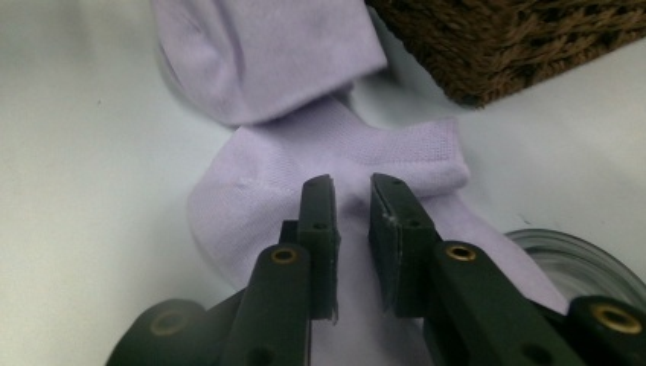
how far away is point [468, 183] from point [230, 142]
I need it in centimeters.
Approximately 8.9 centimetres
So how far is point [494, 46] from point [154, 34], in centimeters?
Approximately 16.0 centimetres
How far away from the viewer does point [235, 266] sit, in centimeters?
Approximately 9.4 centimetres
Could you tell me how far apart point [575, 156] and point [479, 234] really are, in centimeters?
Approximately 6.6 centimetres
Find the depth of point [575, 156]. I need it in centimeters.
Approximately 12.7 centimetres
the depth at point [230, 142], in centimeters?
Approximately 11.9 centimetres
